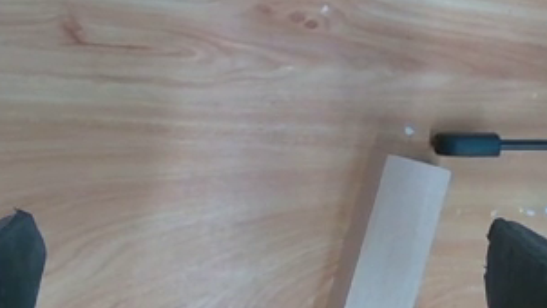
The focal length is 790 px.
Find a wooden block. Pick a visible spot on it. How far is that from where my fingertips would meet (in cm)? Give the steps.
Where the fingertips would meet: pixel (258, 237), depth ≈ 14.9 cm
Wooden block: pixel (377, 283), depth ≈ 26.1 cm
Ahead = object depth - fingertip depth = 26.1 - 14.9 = 11.2 cm
Right of the fingertips ≈ 3.9 cm
Down from the fingertips ≈ 2.9 cm
Total distance = √(ahead² + right² + down²) = √(11.2² + 3.9² + 2.9²) = 12.2 cm
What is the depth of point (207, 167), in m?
0.251
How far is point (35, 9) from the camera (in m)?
0.230
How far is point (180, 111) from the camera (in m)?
0.246
